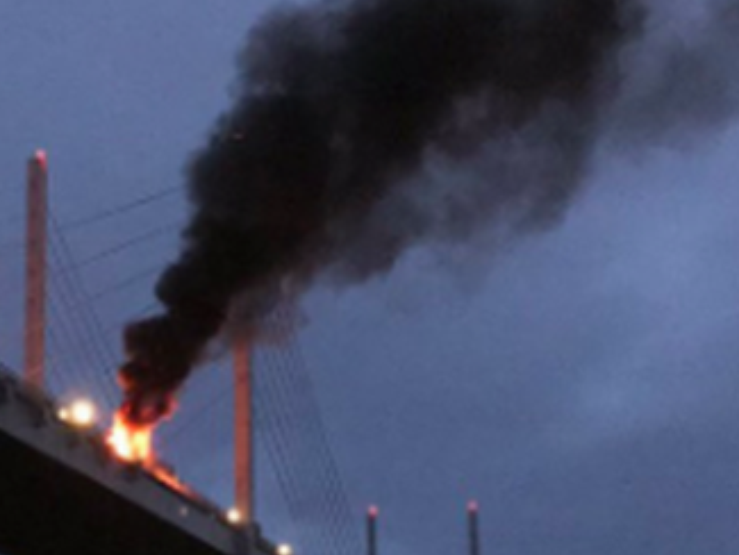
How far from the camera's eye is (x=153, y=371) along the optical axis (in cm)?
6868

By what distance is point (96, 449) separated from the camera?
6162 centimetres

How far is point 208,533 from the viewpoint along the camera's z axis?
74.8 m

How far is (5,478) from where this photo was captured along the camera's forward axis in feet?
203

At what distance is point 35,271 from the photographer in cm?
6897

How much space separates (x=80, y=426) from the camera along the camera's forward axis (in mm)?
59732

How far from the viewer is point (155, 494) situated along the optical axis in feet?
222
